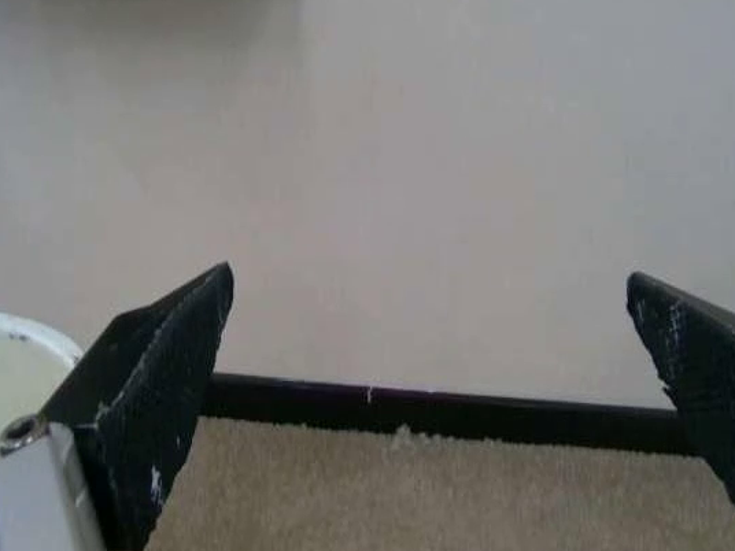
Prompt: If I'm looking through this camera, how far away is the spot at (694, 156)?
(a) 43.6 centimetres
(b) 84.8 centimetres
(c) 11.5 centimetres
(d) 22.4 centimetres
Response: (a) 43.6 centimetres

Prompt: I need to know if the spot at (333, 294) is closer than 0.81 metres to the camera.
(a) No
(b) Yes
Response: (b) Yes

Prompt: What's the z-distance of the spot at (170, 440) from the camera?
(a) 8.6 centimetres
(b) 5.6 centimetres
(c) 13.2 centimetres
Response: (a) 8.6 centimetres

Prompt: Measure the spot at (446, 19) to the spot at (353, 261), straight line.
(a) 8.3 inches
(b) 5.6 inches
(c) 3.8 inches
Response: (a) 8.3 inches

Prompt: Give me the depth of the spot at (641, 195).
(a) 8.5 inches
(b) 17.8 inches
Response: (b) 17.8 inches

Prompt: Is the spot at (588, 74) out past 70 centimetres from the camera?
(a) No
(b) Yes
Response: (a) No

